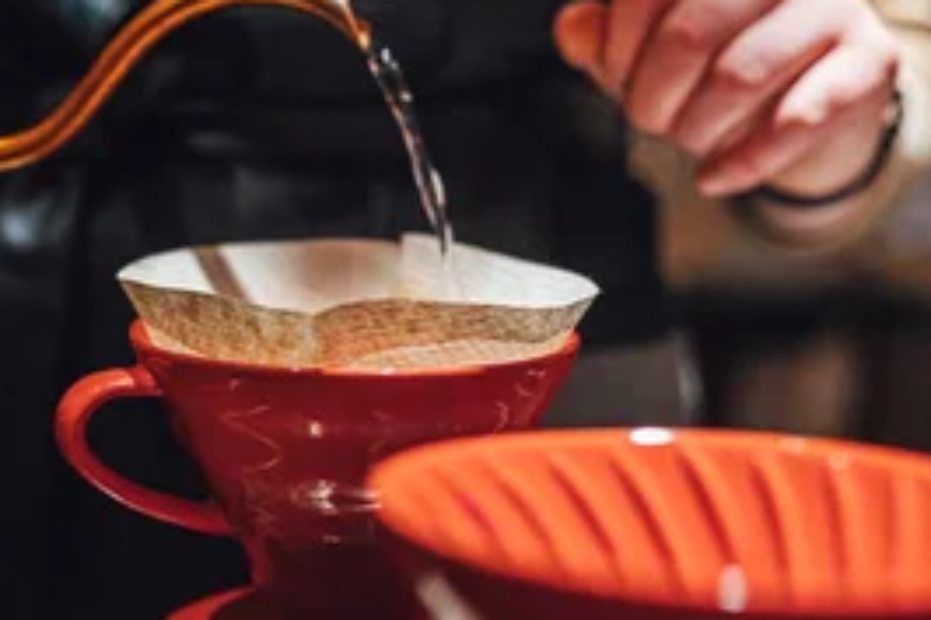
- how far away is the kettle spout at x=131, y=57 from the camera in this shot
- Approximately 89.7cm
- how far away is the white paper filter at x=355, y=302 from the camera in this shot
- Approximately 86.5cm
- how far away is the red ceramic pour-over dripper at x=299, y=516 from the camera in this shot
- Approximately 82.9cm
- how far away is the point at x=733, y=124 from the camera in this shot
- Approximately 98.0cm
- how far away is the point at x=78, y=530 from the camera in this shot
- Approximately 112.4cm
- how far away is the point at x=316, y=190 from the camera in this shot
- Approximately 110.5cm
